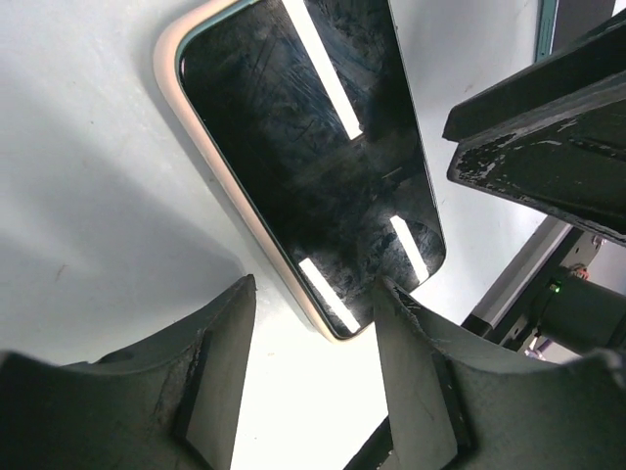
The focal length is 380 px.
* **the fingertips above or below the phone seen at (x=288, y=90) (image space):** Below.
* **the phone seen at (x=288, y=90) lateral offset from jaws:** 0.3 in left.
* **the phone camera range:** 4.6 in.
